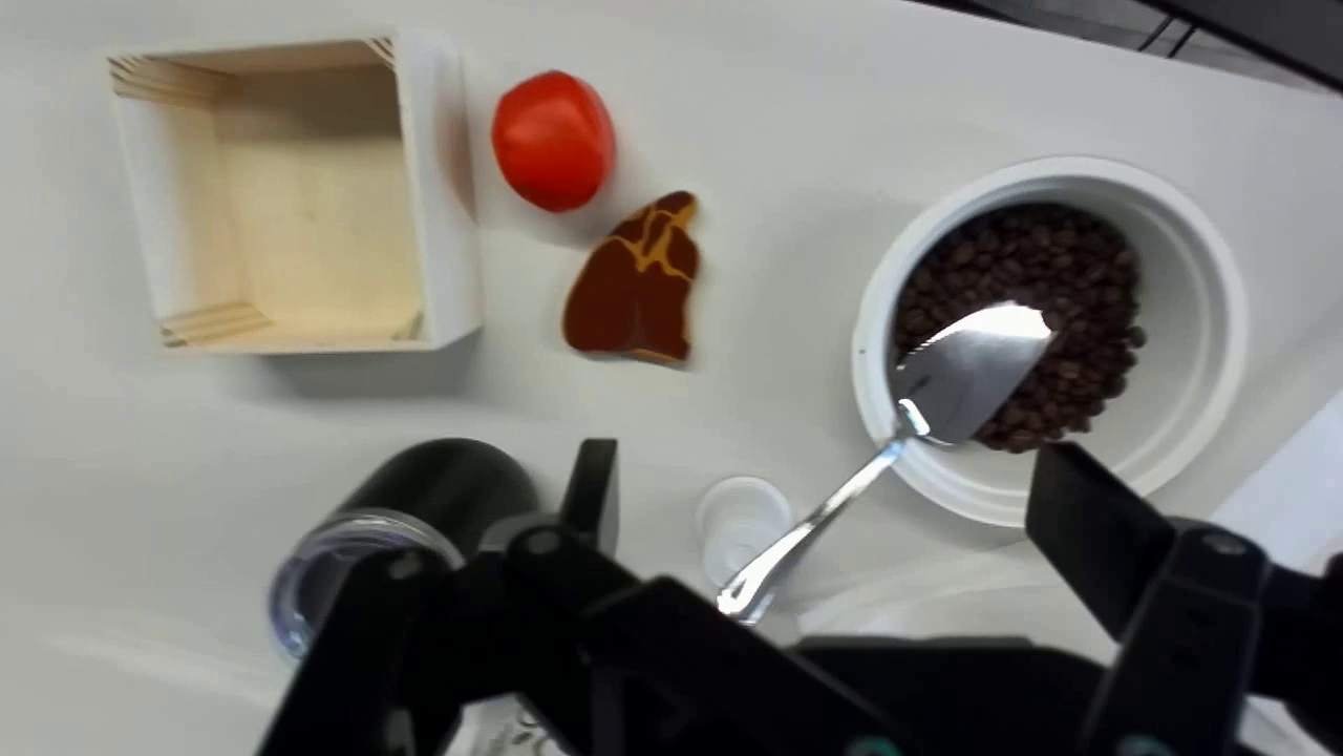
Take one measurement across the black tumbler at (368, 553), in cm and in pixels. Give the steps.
Physical size ≈ 12.9 cm
Opposite edges: (272, 622), (506, 454)
Size in pixels = √((506 − 272)² + (622 − 454)²) = 288 px
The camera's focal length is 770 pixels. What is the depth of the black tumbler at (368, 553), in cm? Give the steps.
Depth = focal length × physical size / size in pixels = 770 × 12.9 / 288 = 34.5 cm
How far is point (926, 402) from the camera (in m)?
0.350
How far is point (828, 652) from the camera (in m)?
0.091
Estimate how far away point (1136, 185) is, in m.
0.307
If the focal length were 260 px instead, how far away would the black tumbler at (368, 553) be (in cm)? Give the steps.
Depth = focal length × physical size / size in pixels = 260 × 12.9 / 288 = 11.6 cm
